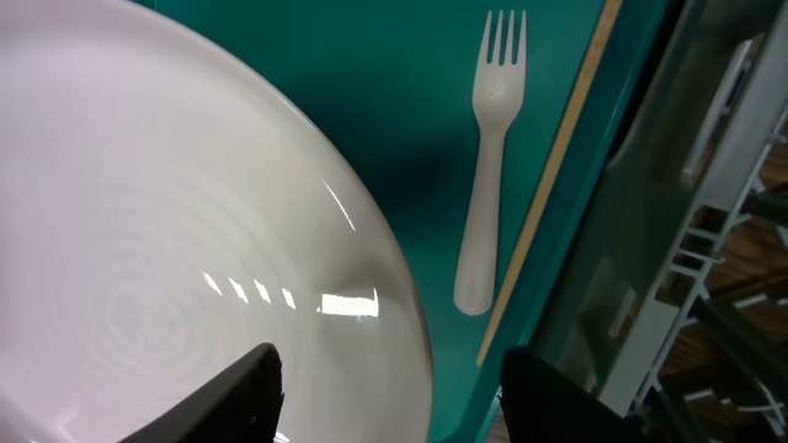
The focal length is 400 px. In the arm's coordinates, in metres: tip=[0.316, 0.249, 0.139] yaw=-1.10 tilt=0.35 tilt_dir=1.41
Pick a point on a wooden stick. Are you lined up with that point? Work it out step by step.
Wooden stick: at (597, 42)
Spot straight below the gripper: (461, 230)
Offset right in the picture: about 0.061 m
Offset up in the picture: about 0.095 m
Picture right, in the arm's axes = (cos(yaw), sin(yaw)) = (cos(-1.10), sin(-1.10)) = (0.454, -0.891)
Picture up, in the arm's axes = (-sin(yaw), cos(yaw)) = (0.891, 0.454)
Move = offset right * picture right + offset up * picture up = 0.061 * (0.454, -0.891) + 0.095 * (0.891, 0.454) = (0.112, -0.011) m
New position = tip + move = (0.316, 0.249) + (0.112, -0.011) = (0.428, 0.238) m
Length of the move = sqrt(0.112^2 + (-0.011)^2) = 0.113 m
Lined up (within 0.02 m)? 0.113 >= 0.02, so no
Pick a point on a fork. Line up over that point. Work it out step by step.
Fork: at (499, 81)
Spot straight below the gripper: (461, 230)
Offset right in the picture: about 0.016 m
Offset up in the picture: about 0.078 m
Picture right, in the arm's axes = (cos(yaw), sin(yaw)) = (cos(-1.10), sin(-1.10)) = (0.454, -0.891)
Picture up, in the arm's axes = (-sin(yaw), cos(yaw)) = (0.891, 0.454)
Move = offset right * picture right + offset up * picture up = 0.016 * (0.454, -0.891) + 0.078 * (0.891, 0.454) = (0.077, 0.021) m
New position = tip + move = (0.316, 0.249) + (0.077, 0.021) = (0.393, 0.270) m
Length of the move = sqrt(0.077^2 + 0.021^2) = 0.080 m
Already lined up (within 0.02 m)? 0.080 >= 0.02, so no
